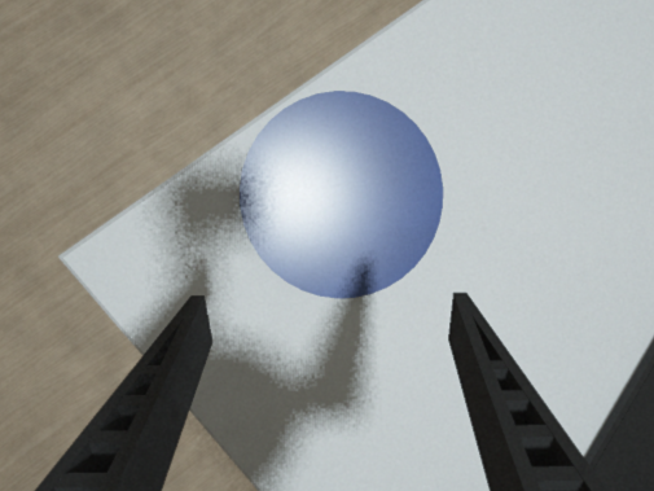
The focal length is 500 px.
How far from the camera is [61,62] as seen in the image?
3.165ft

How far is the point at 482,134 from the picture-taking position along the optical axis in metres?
0.239

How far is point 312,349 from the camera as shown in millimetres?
238

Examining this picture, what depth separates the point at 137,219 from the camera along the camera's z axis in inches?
8.77

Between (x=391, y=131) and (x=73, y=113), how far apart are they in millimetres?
929

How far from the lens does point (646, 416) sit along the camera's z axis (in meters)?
0.256

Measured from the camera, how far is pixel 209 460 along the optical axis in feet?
3.517

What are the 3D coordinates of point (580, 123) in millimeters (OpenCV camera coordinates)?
(128, -61, 245)

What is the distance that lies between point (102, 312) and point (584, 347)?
0.962 metres

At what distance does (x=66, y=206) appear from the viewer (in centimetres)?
98.9

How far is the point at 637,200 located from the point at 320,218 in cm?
16.8

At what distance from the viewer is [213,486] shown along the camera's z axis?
1078 mm

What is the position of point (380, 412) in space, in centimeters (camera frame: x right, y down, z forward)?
(2.7, 8.3, 24.5)

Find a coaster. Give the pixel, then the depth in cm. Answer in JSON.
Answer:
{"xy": [341, 194], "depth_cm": 22.9}

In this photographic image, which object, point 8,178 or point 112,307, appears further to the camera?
point 8,178

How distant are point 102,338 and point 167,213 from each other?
0.906 meters
